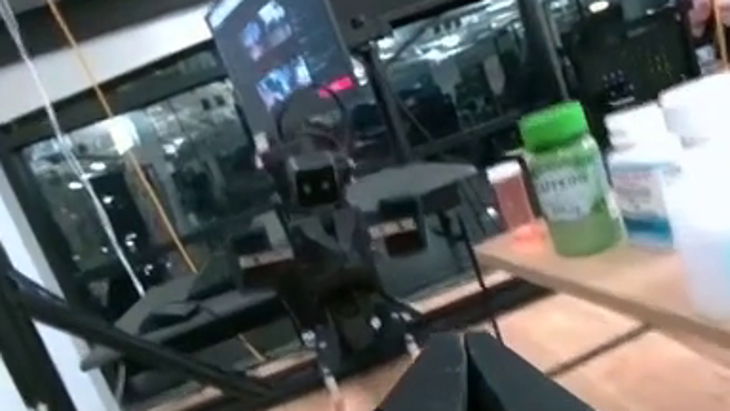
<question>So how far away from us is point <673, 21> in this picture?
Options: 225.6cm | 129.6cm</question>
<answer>225.6cm</answer>
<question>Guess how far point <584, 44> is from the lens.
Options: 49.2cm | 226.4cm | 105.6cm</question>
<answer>226.4cm</answer>
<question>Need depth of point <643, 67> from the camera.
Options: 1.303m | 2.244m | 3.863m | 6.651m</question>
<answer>2.244m</answer>
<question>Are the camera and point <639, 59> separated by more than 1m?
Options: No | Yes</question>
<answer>Yes</answer>
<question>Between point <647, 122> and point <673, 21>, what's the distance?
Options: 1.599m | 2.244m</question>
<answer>2.244m</answer>
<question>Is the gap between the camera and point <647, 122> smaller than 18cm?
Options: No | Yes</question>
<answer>No</answer>
